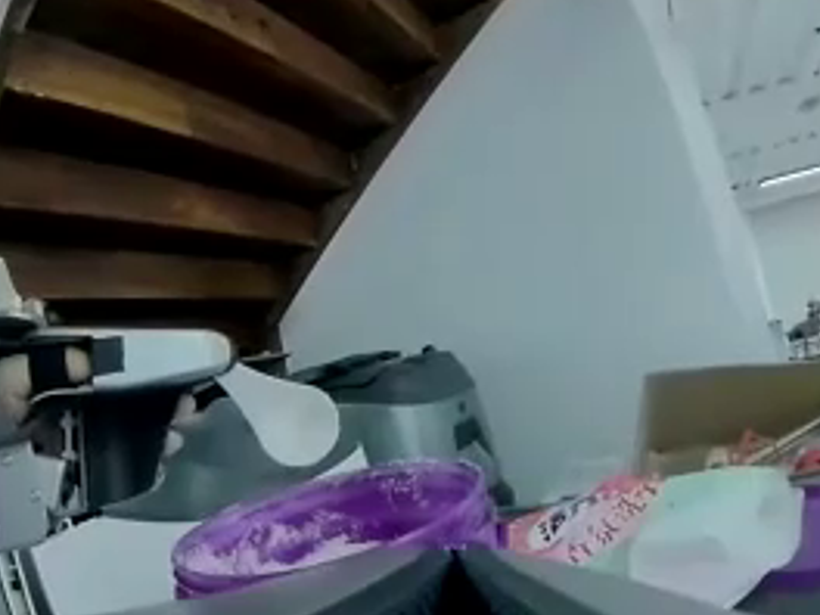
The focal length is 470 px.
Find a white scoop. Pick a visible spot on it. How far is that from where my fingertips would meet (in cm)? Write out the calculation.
Where the fingertips would meet: at (442, 539), depth ≈ 10.7 cm
White scoop: at (290, 414), depth ≈ 25.8 cm
Ahead = object depth − fingertip depth = 25.8 − 10.7 = 15.1 cm
Right of the fingertips ≈ -9.8 cm
Down from the fingertips ≈ 0.3 cm
Straight-line distance = √(ahead² + right² + down²) = √(15.1² + (-9.8)² + 0.3²) = 18.0 cm
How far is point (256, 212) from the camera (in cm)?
151.9
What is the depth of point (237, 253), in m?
1.68
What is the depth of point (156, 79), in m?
0.98
